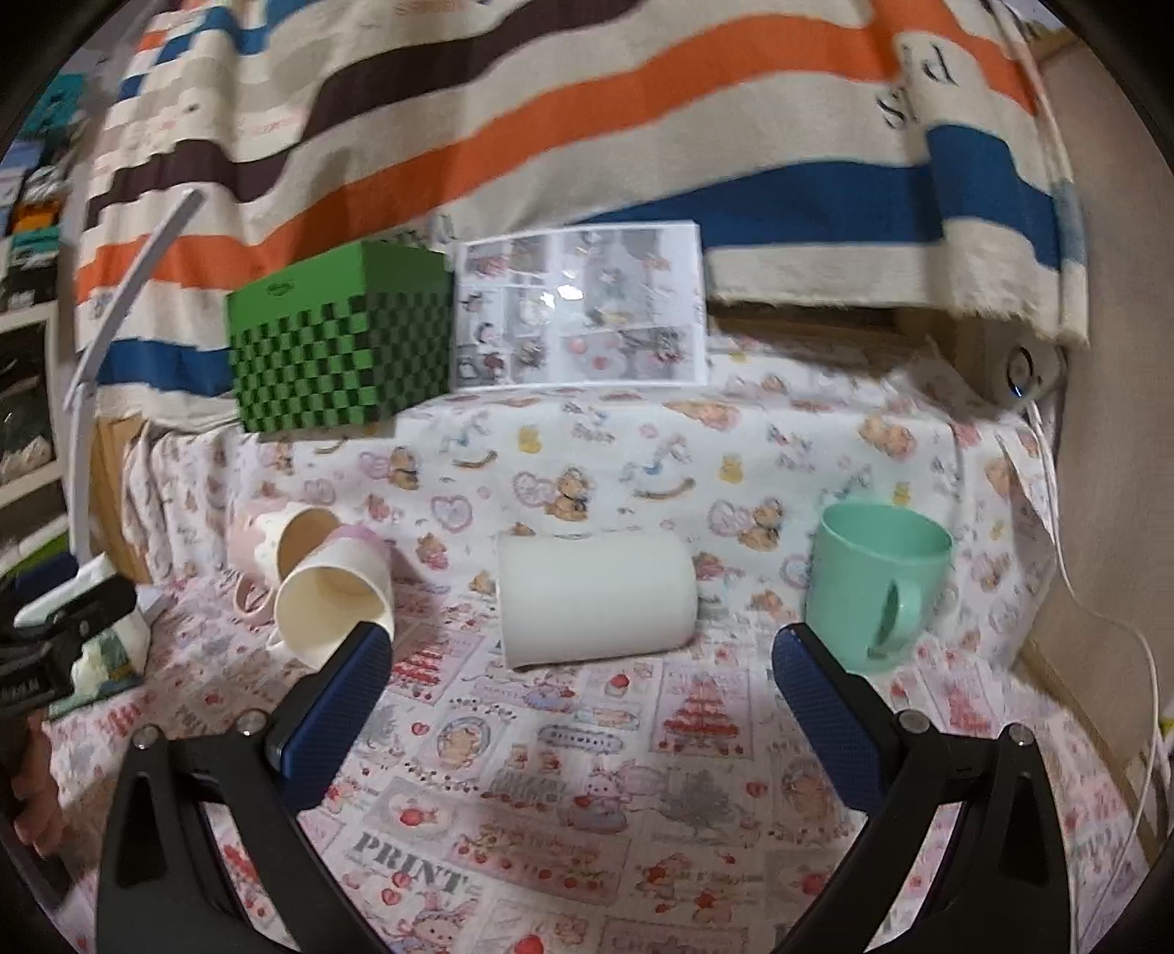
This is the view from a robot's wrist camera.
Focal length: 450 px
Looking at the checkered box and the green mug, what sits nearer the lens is the green mug.
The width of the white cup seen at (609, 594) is 7.0 centimetres.
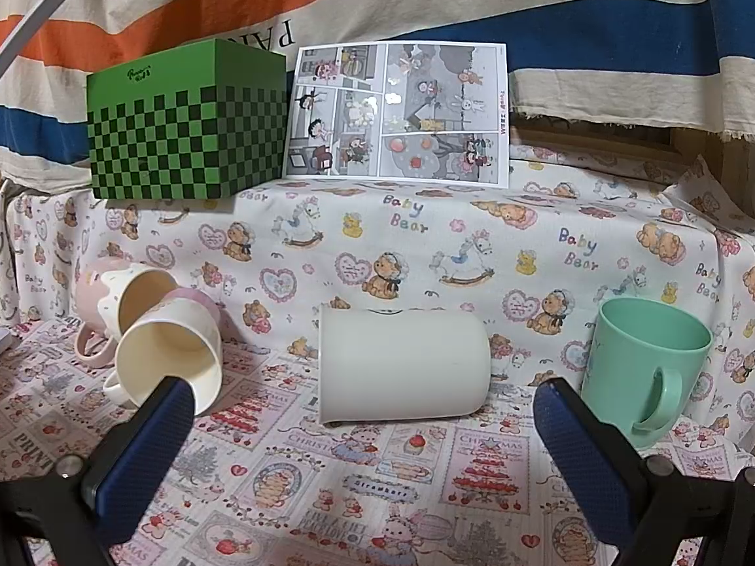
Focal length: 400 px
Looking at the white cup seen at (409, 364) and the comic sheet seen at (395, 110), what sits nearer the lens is the white cup.
